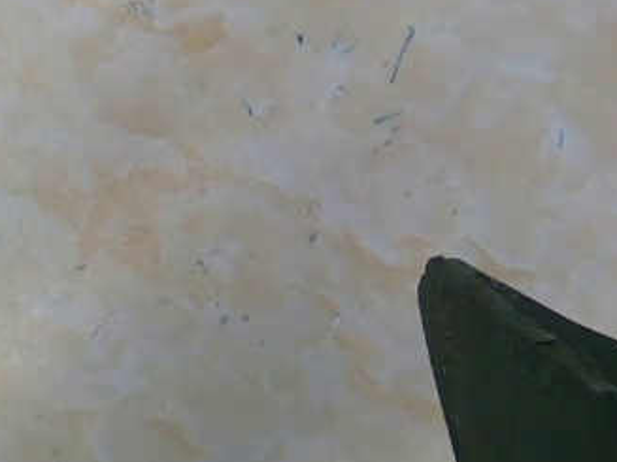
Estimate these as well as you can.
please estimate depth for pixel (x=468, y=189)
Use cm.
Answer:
It's 30.9 centimeters away.
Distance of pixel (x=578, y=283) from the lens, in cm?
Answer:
Maybe 30.9 centimeters.
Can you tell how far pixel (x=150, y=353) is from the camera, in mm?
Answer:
287 millimeters from the camera.
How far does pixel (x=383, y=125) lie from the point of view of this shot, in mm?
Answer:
About 309 millimeters.
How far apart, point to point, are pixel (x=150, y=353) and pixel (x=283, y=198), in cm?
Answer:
Close to 7.3 centimeters.
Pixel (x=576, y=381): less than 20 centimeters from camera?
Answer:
Yep
